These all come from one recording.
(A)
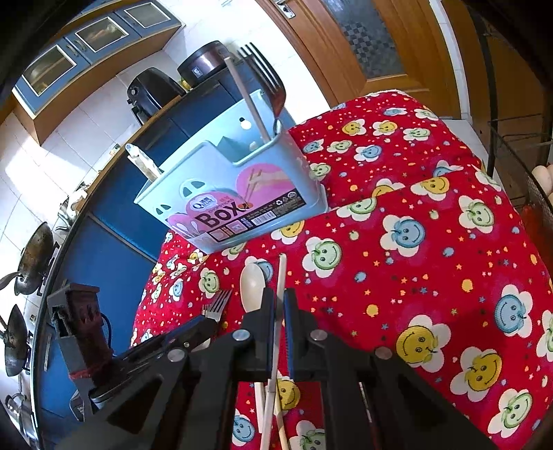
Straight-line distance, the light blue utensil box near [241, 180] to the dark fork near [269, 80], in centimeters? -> 9.5 centimeters
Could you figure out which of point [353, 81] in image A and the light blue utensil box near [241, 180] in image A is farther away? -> point [353, 81] in image A
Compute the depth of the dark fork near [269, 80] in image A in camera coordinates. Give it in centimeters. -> 11.4 centimeters
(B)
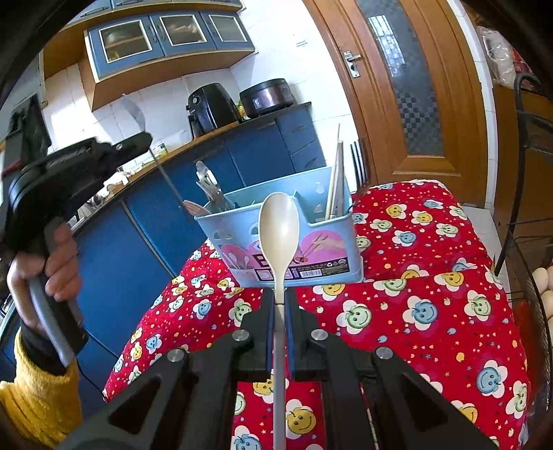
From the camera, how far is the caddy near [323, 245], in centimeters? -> 22.9 centimeters
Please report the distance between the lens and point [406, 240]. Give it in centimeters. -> 27.8 centimeters
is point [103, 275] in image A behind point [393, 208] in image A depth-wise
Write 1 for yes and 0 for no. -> 1
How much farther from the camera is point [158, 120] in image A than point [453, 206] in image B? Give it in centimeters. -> 33.8 centimeters
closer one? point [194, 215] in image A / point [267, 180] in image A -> point [267, 180] in image A
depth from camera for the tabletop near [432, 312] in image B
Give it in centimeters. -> 16.8 centimeters
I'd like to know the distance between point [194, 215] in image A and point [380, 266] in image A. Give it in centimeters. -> 19.2 centimeters
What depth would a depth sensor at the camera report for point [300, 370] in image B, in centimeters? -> 6.7 centimeters
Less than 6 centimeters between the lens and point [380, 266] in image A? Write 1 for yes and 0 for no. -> 0
